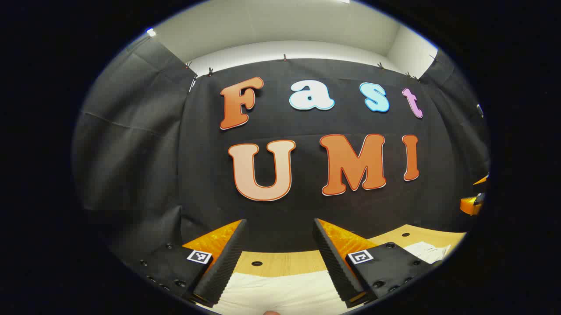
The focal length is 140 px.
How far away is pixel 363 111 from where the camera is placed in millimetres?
633

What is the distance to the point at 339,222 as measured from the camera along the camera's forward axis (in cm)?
60.7

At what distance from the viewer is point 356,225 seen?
0.605 m

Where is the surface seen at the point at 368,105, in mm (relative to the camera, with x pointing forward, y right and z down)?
(629, 509, -349)

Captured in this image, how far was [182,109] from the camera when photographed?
668 millimetres

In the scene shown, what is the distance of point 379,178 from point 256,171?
638 millimetres

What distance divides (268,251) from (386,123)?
3.657 feet

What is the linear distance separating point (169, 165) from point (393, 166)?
122.8 centimetres

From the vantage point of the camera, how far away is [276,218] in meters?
0.649

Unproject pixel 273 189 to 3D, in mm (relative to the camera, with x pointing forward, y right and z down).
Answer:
(634, -29, 157)

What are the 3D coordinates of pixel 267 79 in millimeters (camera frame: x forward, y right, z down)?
(670, -70, -512)

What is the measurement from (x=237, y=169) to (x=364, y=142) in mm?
653

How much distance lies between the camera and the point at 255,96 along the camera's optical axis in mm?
668

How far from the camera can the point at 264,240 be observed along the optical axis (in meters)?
0.658

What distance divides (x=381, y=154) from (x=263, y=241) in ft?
2.767

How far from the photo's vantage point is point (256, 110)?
66.3 centimetres

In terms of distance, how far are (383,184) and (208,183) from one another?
93.6cm

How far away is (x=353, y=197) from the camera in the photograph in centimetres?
60.7
